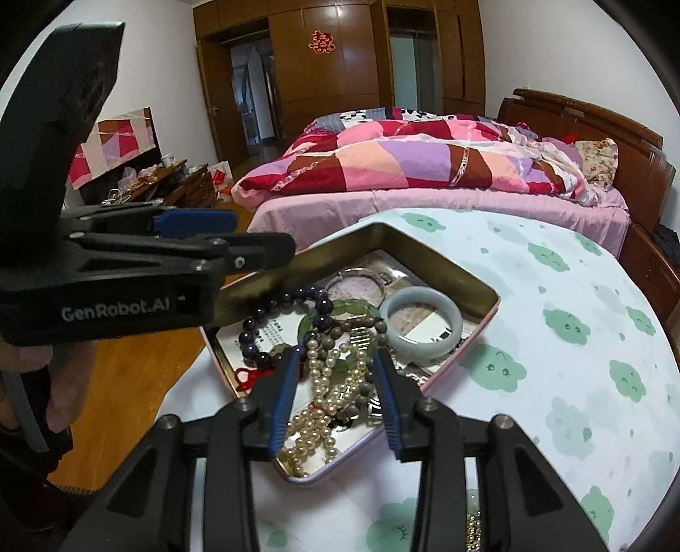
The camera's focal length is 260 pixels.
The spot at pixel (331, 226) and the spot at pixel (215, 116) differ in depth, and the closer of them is the spot at pixel (331, 226).
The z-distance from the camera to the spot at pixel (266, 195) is 84.9 centimetres.
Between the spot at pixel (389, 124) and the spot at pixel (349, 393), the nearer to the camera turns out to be the spot at pixel (349, 393).
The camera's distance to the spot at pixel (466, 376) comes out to 17.6 centimetres.
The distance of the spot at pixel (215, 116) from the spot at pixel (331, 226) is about 296.8 centimetres.
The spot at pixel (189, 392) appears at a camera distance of 18.0 centimetres.
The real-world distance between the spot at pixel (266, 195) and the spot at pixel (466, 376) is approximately 84.9 centimetres.
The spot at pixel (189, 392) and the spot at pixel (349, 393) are 13.2 centimetres apart.
